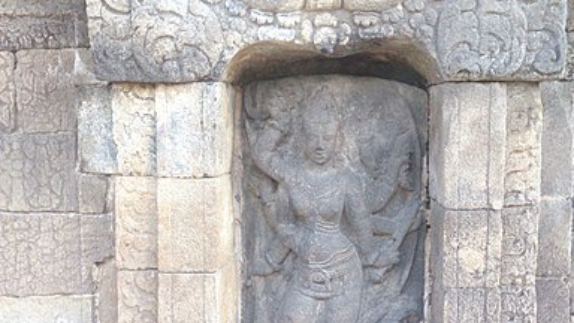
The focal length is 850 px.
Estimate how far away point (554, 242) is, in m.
3.81
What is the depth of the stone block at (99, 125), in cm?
368.2
